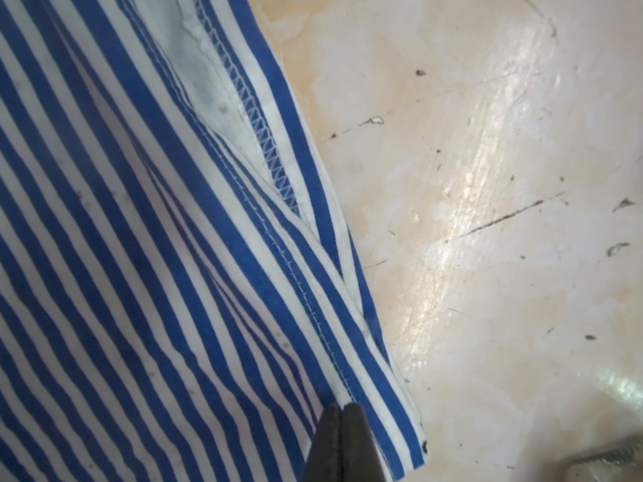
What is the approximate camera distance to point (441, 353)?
0.117 meters

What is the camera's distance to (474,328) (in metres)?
0.116

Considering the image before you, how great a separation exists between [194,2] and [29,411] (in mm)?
136

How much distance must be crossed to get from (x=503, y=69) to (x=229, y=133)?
8.7 cm

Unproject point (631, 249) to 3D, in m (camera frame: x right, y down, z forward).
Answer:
(0.108, 0.003, 0.111)

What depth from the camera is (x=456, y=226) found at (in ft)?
0.360

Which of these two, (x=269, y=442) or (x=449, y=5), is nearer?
(x=449, y=5)

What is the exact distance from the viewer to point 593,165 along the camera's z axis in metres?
0.106

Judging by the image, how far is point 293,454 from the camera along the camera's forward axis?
4.70 inches

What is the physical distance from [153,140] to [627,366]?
0.176 m

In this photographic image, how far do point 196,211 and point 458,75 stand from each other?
0.089 m

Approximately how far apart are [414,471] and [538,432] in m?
0.049

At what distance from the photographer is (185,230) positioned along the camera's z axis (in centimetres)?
10.4

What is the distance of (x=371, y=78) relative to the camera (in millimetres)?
102

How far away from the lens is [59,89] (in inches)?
3.99

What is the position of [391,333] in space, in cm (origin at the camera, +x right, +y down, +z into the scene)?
(2.5, 3.0, 11.6)

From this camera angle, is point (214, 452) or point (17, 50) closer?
point (17, 50)

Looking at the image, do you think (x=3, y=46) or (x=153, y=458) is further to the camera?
(x=153, y=458)

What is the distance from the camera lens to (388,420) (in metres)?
0.119

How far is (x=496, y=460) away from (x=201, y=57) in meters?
0.166

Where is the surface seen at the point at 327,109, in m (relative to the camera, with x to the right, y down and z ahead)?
(0.002, -0.038, 0.104)
